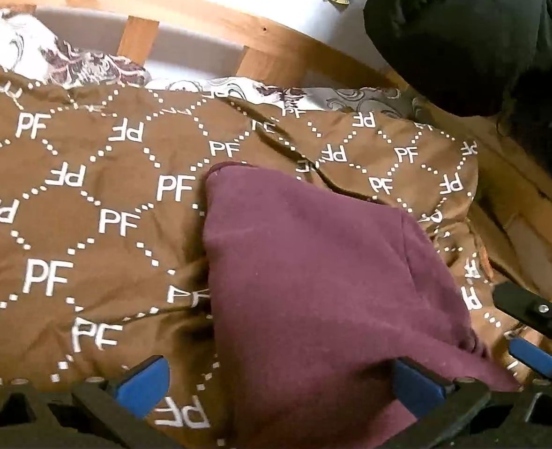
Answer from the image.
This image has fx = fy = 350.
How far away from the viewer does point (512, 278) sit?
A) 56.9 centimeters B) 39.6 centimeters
B)
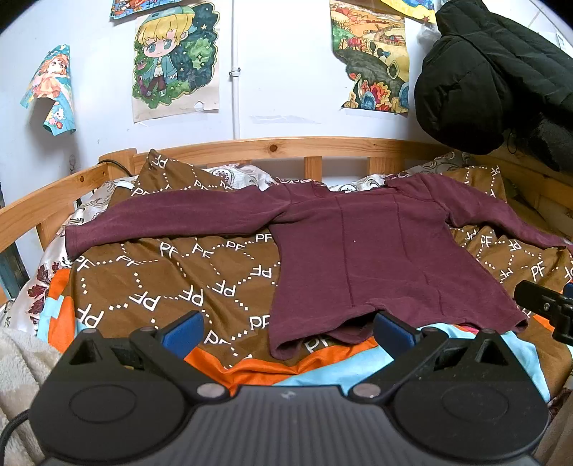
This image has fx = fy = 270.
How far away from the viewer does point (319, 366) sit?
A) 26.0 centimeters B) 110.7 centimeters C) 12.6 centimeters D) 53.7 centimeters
A)
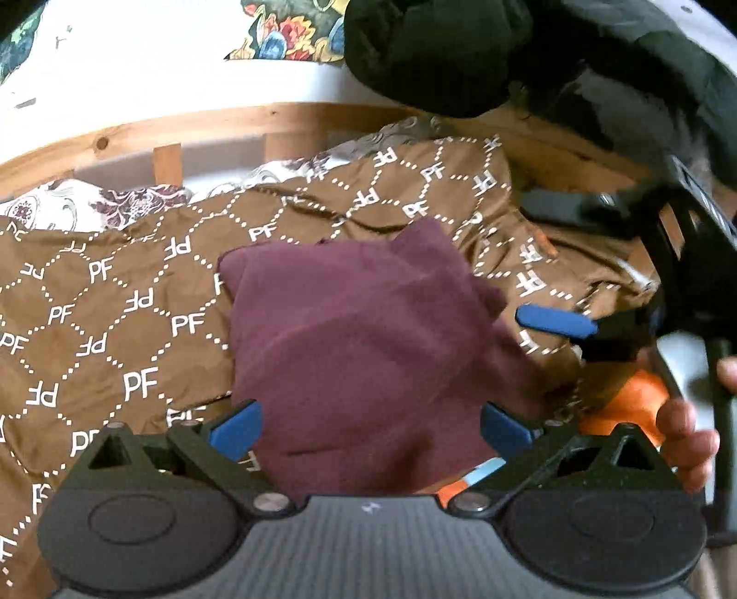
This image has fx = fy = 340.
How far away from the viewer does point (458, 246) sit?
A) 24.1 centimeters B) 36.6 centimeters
B)
